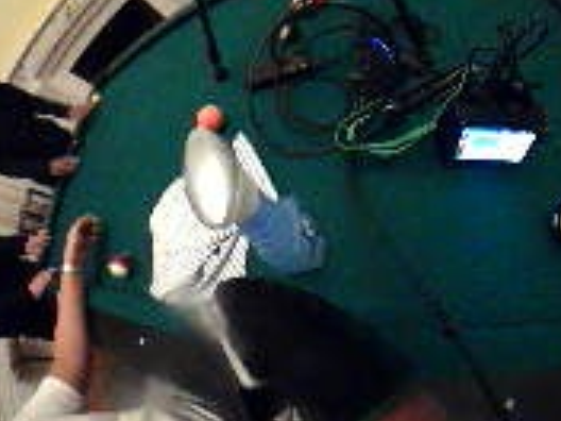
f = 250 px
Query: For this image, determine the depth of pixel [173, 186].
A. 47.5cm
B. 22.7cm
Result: A. 47.5cm
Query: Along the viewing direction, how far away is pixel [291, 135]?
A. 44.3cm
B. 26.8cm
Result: A. 44.3cm
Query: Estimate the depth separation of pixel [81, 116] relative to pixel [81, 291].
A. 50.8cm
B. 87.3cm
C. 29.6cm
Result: A. 50.8cm
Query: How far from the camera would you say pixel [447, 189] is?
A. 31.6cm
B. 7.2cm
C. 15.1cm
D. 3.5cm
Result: A. 31.6cm
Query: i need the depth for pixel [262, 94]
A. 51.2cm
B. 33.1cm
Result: A. 51.2cm
